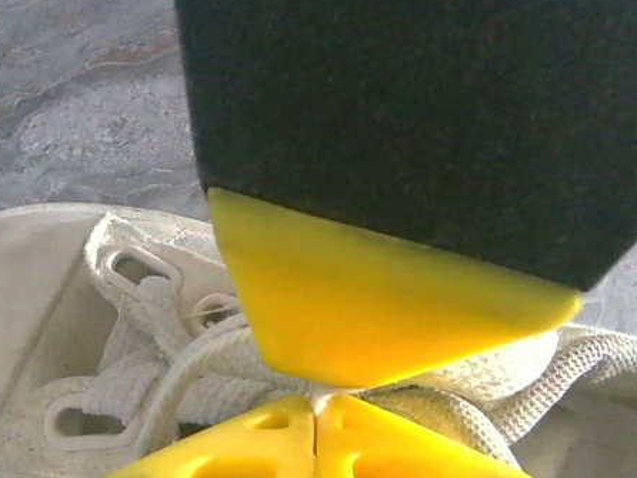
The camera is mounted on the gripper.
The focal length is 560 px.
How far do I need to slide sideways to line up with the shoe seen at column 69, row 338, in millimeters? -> 59 millimeters to the left
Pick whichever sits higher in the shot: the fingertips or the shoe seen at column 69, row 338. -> the shoe seen at column 69, row 338
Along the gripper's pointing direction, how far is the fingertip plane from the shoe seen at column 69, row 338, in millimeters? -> 40 millimeters
